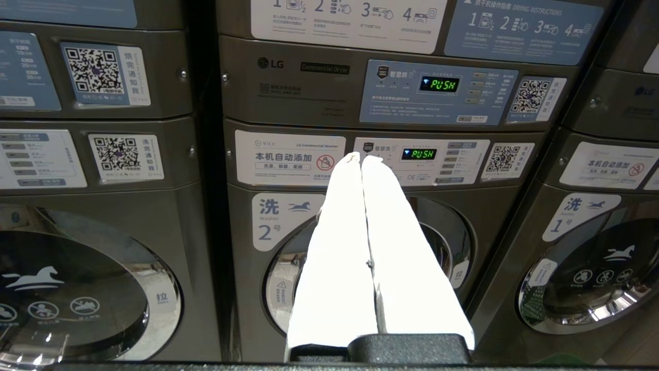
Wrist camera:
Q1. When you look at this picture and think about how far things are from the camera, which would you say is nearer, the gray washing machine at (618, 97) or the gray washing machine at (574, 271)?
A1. the gray washing machine at (618, 97)

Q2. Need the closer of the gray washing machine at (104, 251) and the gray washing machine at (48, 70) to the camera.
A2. the gray washing machine at (48, 70)

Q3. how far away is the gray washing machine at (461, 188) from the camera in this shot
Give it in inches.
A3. 28.3 inches

